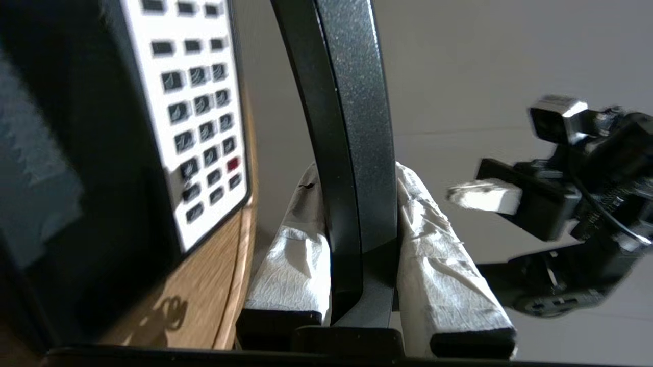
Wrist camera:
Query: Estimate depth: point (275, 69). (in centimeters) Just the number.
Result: 72.8
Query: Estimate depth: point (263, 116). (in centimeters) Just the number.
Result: 79.3
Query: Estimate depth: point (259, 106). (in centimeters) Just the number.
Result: 78.2
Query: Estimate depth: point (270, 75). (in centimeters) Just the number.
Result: 73.8
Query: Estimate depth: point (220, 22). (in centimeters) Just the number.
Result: 20.2
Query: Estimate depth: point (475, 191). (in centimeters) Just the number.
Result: 30.5
